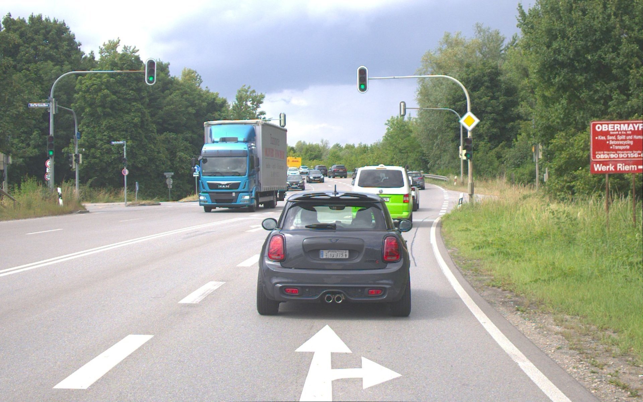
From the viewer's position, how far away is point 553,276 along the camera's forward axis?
55.4ft

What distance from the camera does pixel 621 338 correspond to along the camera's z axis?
11.3m

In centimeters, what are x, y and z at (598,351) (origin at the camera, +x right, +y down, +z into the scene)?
(257, 142, 1056)

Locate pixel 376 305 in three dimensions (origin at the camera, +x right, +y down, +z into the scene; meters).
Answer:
(0.60, 1.13, 12.02)

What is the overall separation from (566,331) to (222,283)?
6.34 meters

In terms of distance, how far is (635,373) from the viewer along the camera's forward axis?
939cm

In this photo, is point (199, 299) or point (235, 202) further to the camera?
point (235, 202)

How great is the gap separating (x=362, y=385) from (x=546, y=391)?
1.37 metres

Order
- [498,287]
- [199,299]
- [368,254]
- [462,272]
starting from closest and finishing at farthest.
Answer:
[368,254] < [199,299] < [498,287] < [462,272]

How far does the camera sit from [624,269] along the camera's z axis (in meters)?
17.0

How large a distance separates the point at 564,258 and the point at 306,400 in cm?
1177

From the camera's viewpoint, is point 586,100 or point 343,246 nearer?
point 343,246

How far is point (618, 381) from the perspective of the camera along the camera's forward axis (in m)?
8.98

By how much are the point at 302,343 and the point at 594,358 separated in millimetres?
2686

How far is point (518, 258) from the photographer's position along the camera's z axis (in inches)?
811

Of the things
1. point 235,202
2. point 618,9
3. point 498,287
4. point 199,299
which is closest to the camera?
point 199,299

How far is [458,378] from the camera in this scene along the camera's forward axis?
906 cm

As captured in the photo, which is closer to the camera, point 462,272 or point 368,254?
point 368,254

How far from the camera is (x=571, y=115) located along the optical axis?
4157 centimetres

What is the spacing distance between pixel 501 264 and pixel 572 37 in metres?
22.9

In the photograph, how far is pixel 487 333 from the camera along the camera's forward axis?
1180cm

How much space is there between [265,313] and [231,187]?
3739 cm

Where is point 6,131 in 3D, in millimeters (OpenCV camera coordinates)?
(-13317, -2778, 48874)
